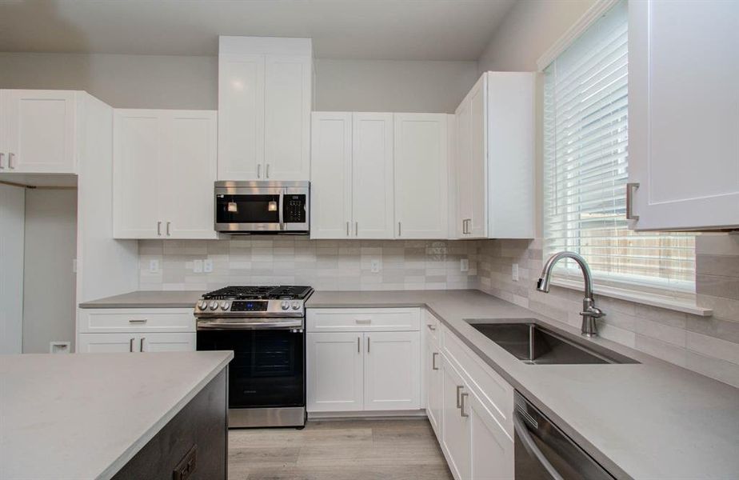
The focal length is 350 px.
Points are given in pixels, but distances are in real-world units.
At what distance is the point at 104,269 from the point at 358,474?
2330 mm

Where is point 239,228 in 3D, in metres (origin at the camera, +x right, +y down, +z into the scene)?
(-0.99, -0.09, 2.64)

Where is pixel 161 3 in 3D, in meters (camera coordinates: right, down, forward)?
(-1.42, -1.61, 2.36)

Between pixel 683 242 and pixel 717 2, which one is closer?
pixel 717 2

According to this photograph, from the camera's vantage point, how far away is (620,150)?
141 cm

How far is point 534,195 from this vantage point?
82.4 inches

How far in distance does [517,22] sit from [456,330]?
6.77ft

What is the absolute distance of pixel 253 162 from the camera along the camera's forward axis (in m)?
2.72

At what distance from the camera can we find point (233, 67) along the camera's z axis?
8.86 feet

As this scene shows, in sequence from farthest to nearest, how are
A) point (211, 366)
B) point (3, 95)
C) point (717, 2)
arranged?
1. point (3, 95)
2. point (211, 366)
3. point (717, 2)

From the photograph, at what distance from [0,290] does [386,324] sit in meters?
3.02

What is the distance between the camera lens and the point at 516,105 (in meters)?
2.07

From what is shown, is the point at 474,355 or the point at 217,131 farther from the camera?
the point at 217,131

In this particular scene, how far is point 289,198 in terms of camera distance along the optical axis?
2654 mm

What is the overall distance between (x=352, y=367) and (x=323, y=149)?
5.48 ft

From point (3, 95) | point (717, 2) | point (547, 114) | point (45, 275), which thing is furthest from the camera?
point (45, 275)

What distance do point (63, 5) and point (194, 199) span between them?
152 cm

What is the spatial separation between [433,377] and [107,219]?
2.67m

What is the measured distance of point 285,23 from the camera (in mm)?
2561

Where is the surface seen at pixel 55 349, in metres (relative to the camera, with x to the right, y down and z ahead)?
(-2.59, 0.90, 2.86)

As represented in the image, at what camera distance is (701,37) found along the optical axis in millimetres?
716

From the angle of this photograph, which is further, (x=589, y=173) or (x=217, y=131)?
(x=217, y=131)

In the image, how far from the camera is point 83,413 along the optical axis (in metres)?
0.79
